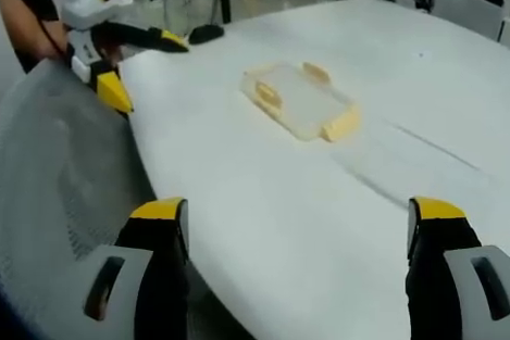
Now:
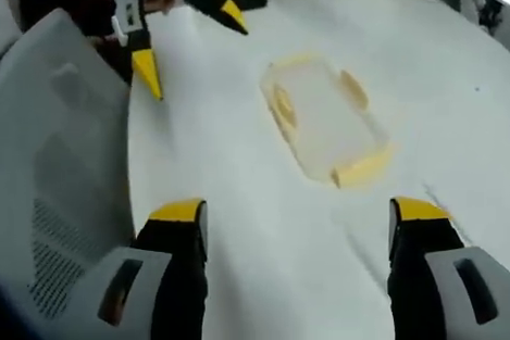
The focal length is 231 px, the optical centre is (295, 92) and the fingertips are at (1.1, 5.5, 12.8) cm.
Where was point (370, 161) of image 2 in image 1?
[346, 119]
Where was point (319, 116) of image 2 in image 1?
[295, 98]
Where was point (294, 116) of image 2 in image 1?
[277, 99]
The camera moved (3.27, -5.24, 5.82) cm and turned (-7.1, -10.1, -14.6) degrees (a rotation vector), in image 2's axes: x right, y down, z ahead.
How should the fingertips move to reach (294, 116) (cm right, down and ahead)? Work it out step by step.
Match in image 1: (277, 99)
Lens distortion: small
With the camera's turn undone = (277, 99) rotated by (7.1, 10.1, 14.6) degrees = (320, 71)
Shift in y = 71 − 116 = -45 px
Pixels from centre = 71 − 92 = -21 px
Depth = (focal length × move down − pixels from centre × move ahead) / shift = (231 × (-5.24) − (-21) × 5.82) / (-45) = (-1210.44 − (-122.22)) / (-45) = -1088.22 / (-45) = 24.2 cm
Right of the camera = (x − centre x) × depth / focal length = (294 − 295) × 24.2 / 231 = -0.1 cm
Down from the camera = (y − centre y) × depth / focal length = (116 − 92) × 24.2 / 231 = 2.5 cm
From the fingertips = (right, down, depth) − fingertips = (-0.1, 2.5, 24.2) − (1.1, 5.5, 12.8) = (-1.2, -3.0, 11.4) cm
Would the fingertips close on that exact spot? no
